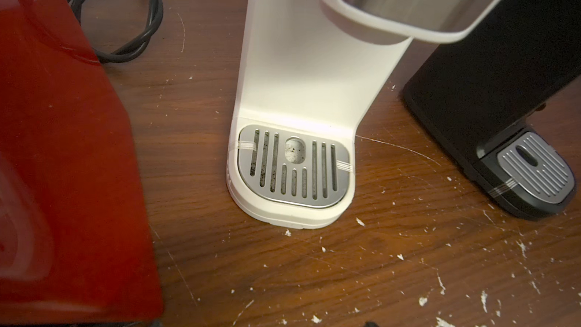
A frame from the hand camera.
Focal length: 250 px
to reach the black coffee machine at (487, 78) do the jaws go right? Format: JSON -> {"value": true}
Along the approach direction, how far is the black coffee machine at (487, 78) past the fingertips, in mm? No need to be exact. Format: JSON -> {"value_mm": 200}
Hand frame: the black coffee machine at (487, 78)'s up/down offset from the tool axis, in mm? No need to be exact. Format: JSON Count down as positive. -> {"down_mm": -60}
